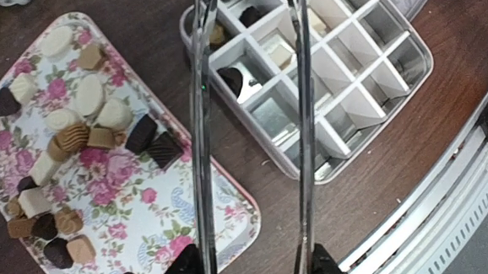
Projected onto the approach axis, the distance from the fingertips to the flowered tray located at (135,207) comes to 11.7 cm.
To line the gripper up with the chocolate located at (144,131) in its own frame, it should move 9.3 cm to the left and 2.5 cm down.
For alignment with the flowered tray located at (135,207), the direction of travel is left.
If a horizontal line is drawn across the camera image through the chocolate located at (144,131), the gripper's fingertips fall below it.
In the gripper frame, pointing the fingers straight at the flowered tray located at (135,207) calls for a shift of 10.9 cm to the left and 9.5 cm down.
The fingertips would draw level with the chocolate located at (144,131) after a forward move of 14.0 cm.
